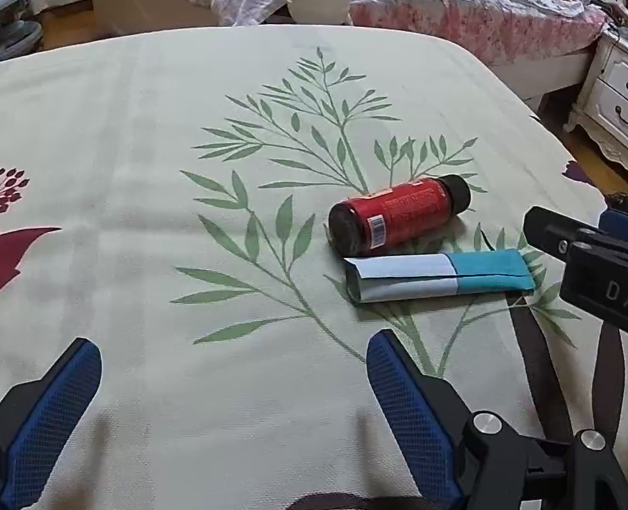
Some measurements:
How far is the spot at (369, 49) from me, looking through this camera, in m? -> It's about 0.328 m away.
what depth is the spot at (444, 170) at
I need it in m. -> 0.225 m from the camera.
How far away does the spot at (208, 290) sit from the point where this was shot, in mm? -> It's roughly 153 mm from the lens.
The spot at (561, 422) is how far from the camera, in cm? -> I'd estimate 13.7 cm.
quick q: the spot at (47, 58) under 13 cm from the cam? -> No.
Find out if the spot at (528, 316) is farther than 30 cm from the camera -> No.
